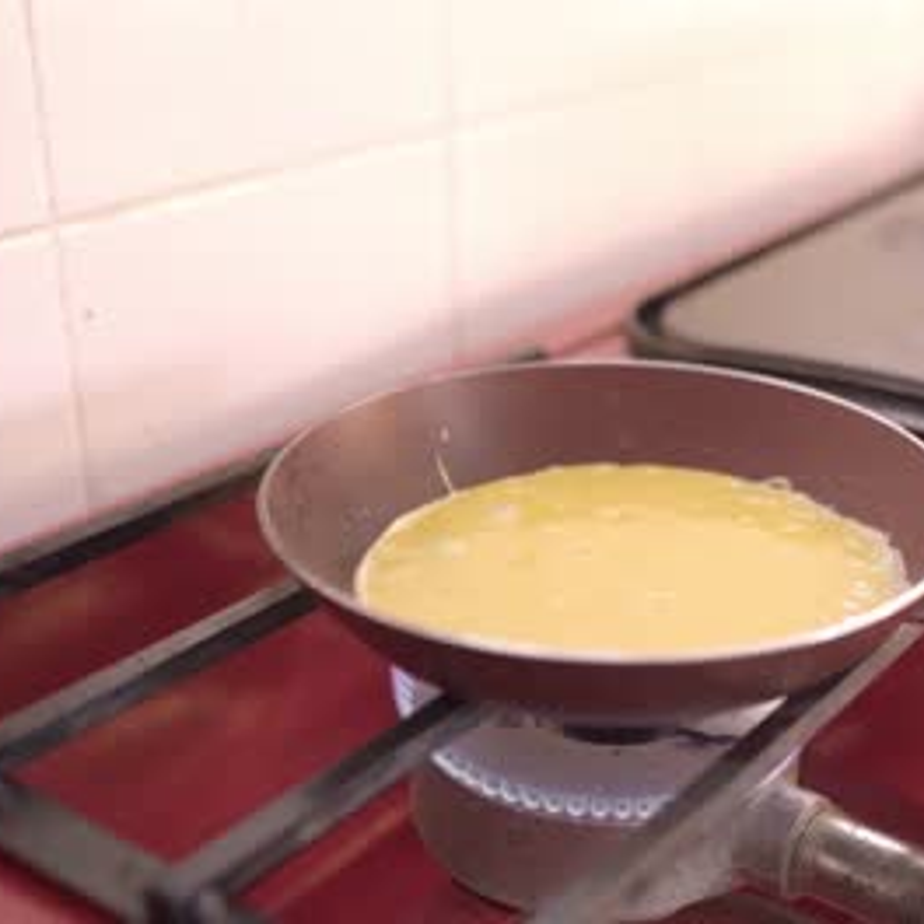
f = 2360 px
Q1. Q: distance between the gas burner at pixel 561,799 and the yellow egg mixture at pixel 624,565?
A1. Approx. 7.9 centimeters

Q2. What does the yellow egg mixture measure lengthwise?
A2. Approx. 16.0 centimeters

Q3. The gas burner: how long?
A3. Approx. 10.7 centimeters

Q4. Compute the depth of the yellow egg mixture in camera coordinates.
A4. Approx. 70.8 centimeters

